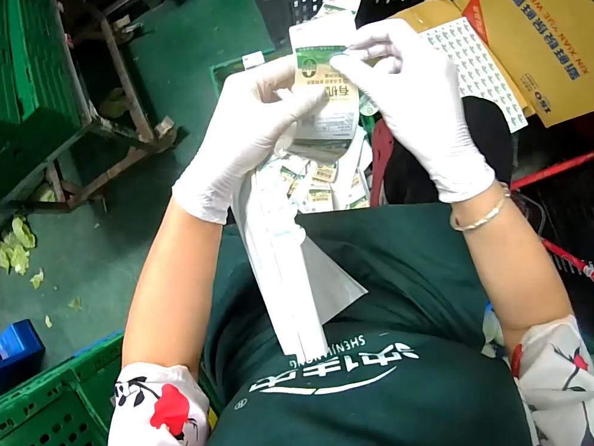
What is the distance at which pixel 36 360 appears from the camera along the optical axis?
1174 millimetres

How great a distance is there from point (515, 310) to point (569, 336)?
2.54 inches

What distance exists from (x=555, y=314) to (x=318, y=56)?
0.33 metres

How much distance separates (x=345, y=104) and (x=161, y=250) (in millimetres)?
208

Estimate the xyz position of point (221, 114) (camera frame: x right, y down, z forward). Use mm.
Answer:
(-62, -91, 293)

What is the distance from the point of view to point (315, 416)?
0.23 metres

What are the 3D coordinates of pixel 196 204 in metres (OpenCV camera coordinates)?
(-0.083, -0.016, 0.299)

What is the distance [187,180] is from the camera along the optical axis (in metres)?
0.30

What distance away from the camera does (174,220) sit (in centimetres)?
30.8

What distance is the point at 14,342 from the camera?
1152 millimetres

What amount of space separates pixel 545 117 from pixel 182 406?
0.86 metres

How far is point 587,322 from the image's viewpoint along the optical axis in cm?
94.4

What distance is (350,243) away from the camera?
19.69 inches

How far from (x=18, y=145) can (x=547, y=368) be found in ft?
2.74

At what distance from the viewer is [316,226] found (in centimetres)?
51.8

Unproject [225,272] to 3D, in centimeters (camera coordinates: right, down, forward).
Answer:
(-10.2, 7.0, 52.2)

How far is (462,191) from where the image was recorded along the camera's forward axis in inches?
10.66
